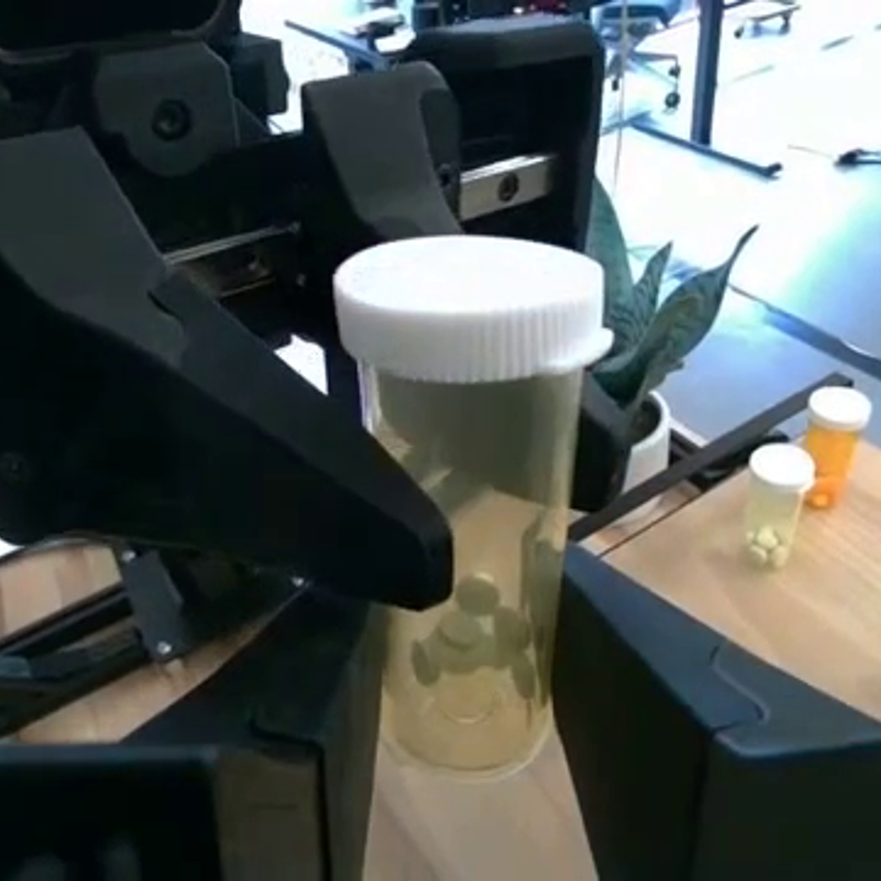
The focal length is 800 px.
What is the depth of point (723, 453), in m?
0.440
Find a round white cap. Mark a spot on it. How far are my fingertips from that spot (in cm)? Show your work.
Where the fingertips would meet: at (467, 579), depth ≈ 10.9 cm
Round white cap: at (835, 405), depth ≈ 37.7 cm
Forward = object depth - fingertip depth = 37.7 - 10.9 = 26.8 cm
Right of the fingertips ≈ 20.3 cm
Down from the fingertips ≈ -3.7 cm
Distance = √(forward² + right² + down²) = √(26.8² + 20.3² + (-3.7)²) = 33.8 cm
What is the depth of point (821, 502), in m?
0.405
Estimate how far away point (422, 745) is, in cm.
10.2
